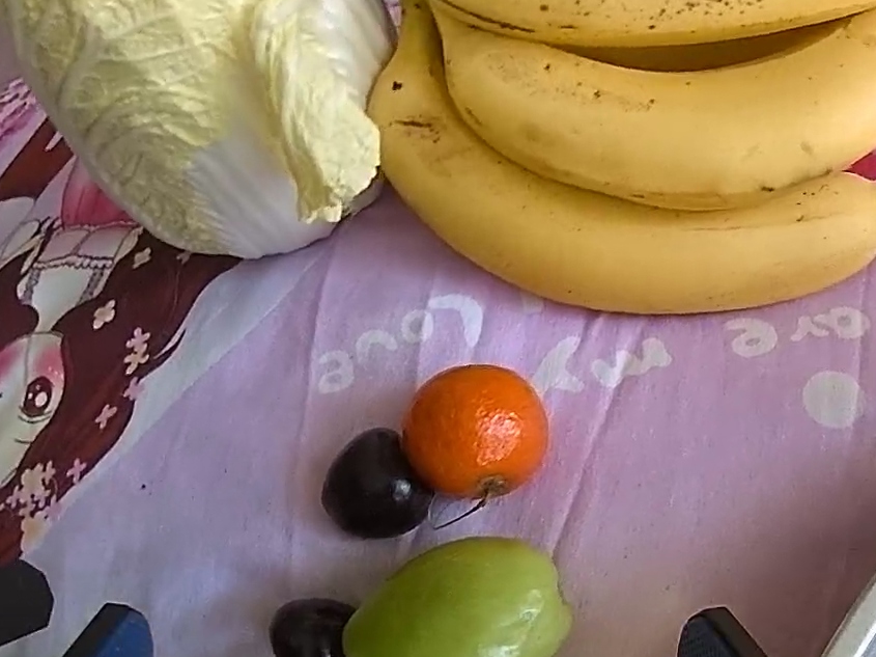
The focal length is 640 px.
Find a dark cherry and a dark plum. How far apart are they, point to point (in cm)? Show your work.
Dark cherry: pixel (314, 648), depth ≈ 15.5 cm
Dark plum: pixel (374, 484), depth ≈ 16.6 cm
Gap in the image plane ≈ 4.4 cm
Depth gap = 16.6 − 15.5 = 1.1 cm
Total distance = √(gap in the image plane² + depth gap²) = √(4.4² + 1.1²) = 4.5 cm
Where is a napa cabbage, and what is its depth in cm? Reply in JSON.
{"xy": [180, 22], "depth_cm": 11.6}
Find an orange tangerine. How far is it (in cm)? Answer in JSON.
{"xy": [478, 430], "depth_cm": 15.4}
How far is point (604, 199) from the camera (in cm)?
16.5
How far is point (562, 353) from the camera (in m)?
0.18
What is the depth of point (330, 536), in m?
0.18
